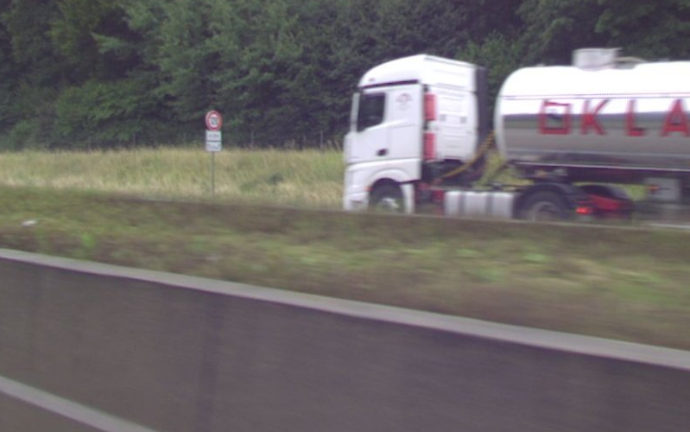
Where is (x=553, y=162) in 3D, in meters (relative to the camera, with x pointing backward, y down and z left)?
(-16.76, -1.04, -4.10)

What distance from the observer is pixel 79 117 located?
69.0 meters

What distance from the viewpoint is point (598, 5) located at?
41.5m

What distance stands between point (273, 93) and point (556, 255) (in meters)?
53.0

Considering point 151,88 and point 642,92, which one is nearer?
point 642,92

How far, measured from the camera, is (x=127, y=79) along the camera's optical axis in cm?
7633

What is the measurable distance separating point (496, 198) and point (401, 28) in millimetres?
35441

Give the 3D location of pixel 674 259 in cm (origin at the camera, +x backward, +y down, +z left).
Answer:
(-422, 20, -161)

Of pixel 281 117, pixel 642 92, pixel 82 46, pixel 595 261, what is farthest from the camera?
pixel 82 46

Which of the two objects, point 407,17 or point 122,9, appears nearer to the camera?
point 407,17

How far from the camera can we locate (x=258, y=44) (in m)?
57.3

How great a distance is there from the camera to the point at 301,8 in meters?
59.0

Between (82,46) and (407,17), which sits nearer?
(407,17)

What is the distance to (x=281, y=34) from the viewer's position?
54248 millimetres

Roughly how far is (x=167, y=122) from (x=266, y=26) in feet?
57.1

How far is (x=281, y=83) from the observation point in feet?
178

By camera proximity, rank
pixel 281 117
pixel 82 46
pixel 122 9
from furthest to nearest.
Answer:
pixel 82 46, pixel 122 9, pixel 281 117

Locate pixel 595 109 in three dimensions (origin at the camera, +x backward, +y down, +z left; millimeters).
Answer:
(-15319, -1875, -4506)

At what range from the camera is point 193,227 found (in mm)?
6887

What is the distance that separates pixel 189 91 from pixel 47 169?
13969mm

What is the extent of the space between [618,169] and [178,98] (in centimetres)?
4868

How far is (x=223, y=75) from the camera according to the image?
192 feet

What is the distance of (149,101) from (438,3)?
1039 inches
